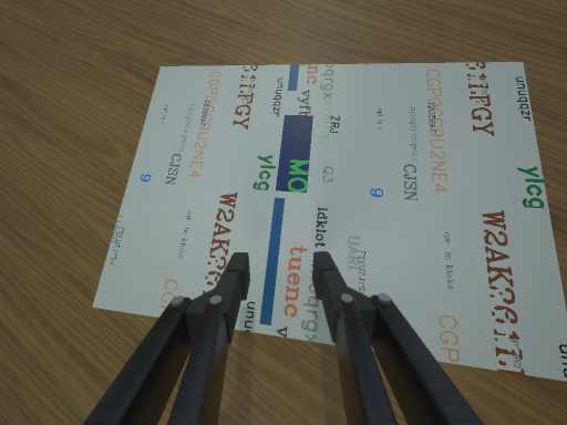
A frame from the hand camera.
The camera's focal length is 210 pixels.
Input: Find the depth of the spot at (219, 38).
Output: about 19.7 centimeters
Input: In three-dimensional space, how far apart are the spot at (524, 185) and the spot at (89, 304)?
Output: about 30.9 centimeters
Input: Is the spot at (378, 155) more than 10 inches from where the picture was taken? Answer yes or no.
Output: no
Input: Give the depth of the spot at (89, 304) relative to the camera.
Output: about 15.1 centimeters
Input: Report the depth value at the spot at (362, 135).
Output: about 15.8 centimeters
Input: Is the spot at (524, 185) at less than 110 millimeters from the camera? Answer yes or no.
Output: no
